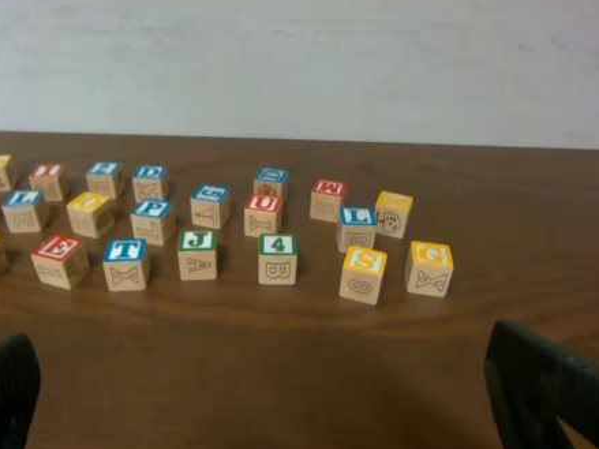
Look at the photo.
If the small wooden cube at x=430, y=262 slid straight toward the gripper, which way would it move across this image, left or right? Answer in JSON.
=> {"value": "left"}
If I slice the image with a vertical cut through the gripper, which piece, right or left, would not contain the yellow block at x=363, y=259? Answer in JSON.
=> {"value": "left"}
